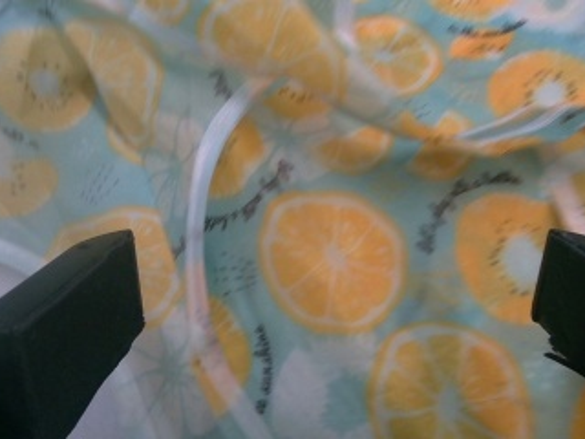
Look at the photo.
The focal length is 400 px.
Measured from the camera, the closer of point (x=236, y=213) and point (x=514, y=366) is point (x=514, y=366).
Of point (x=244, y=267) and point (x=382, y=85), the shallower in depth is point (x=244, y=267).
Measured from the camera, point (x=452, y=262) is 14 cm away.
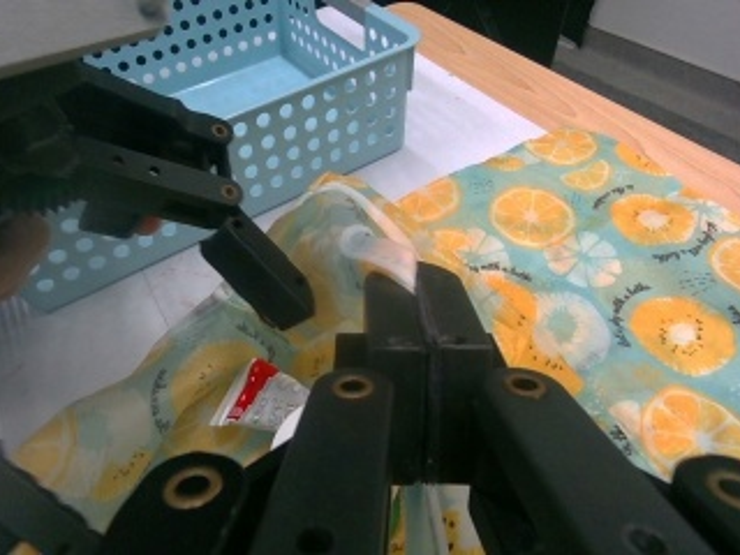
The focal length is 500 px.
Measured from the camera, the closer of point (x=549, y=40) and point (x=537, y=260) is point (x=537, y=260).
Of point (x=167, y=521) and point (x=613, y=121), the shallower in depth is point (x=167, y=521).
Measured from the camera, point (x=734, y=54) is 140 cm away.
